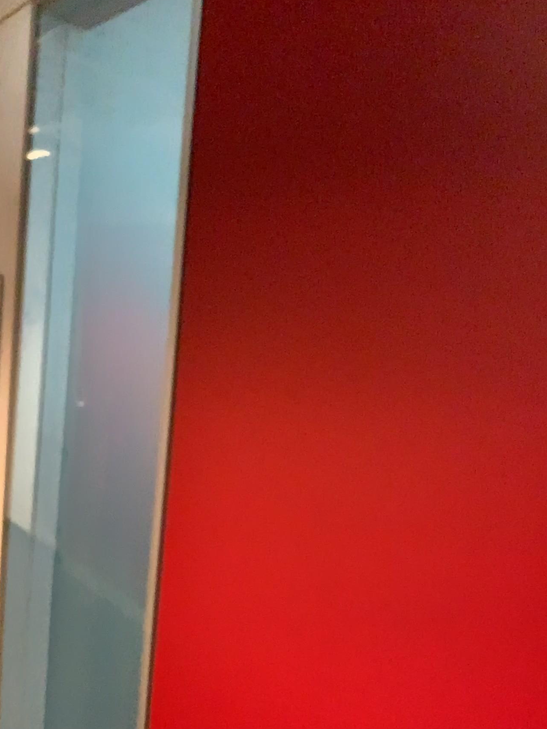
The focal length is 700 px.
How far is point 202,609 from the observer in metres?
0.76

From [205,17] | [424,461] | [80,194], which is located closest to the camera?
[424,461]

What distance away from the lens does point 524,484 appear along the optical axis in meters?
0.49

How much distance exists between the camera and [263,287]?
2.28 feet

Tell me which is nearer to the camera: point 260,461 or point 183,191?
point 260,461

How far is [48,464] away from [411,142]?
88 cm

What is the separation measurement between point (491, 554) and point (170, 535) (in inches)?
16.2

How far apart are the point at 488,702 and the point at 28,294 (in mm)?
927

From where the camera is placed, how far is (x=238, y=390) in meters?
0.72

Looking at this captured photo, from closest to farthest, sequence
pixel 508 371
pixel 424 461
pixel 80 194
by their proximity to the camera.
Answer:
pixel 508 371 → pixel 424 461 → pixel 80 194

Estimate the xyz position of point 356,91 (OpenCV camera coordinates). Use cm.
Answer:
(7, -24, 61)

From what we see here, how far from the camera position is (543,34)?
19.2 inches

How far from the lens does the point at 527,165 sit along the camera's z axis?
0.49m

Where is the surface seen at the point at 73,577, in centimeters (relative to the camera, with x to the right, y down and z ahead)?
(-35, 38, 123)

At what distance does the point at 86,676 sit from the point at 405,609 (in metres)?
0.83

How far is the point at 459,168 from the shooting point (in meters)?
0.53

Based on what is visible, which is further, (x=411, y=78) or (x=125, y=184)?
(x=125, y=184)

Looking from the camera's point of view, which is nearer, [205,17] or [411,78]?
[411,78]

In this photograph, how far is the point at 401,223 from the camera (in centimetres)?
57

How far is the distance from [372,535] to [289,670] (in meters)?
0.18

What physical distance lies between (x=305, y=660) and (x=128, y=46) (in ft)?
3.09

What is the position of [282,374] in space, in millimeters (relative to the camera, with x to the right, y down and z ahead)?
(9, 10, 675)

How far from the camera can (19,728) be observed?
1.20 m
